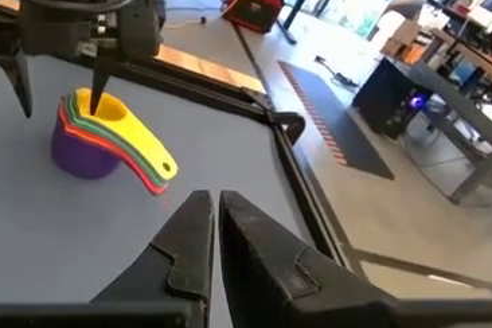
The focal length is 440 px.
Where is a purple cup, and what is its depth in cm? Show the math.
Location: (82, 160)
Edge pixels: (52, 136), (107, 175)
Apparent span = √((107 − 52)² + (175 − 136)²) = 67 px
Actual span ≈ 7.0 cm
Distance = focal length × actual span ÷ apparent span = 440 × 7.0 ÷ 67 = 46.0 cm
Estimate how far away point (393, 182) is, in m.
2.845
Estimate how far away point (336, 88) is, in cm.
395.5
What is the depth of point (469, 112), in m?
3.089
